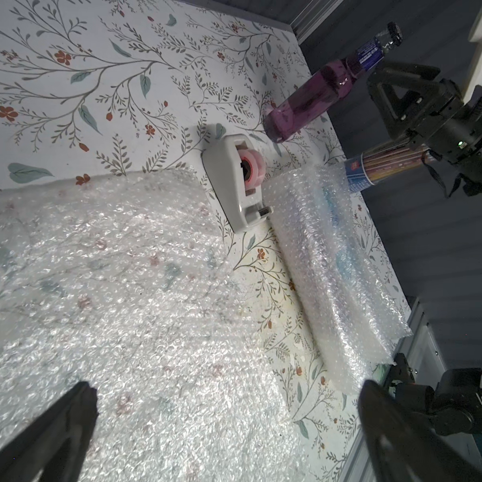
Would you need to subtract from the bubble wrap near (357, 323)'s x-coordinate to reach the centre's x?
yes
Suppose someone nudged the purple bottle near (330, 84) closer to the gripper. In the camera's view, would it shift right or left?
left
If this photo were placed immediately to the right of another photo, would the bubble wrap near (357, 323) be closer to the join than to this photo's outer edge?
no
